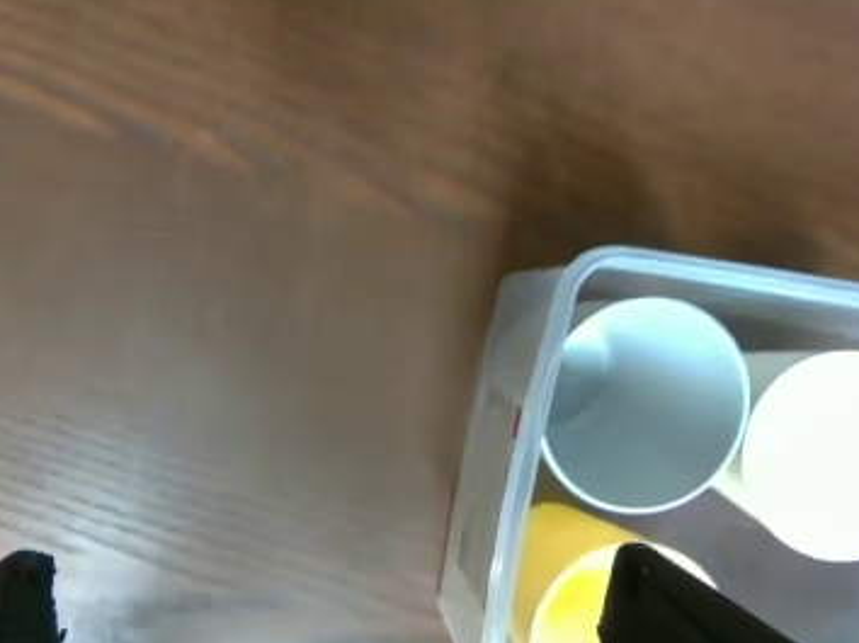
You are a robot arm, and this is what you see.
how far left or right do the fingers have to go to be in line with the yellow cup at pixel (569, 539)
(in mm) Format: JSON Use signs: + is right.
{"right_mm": 96}
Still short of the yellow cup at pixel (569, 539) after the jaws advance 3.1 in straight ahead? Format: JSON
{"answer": true}
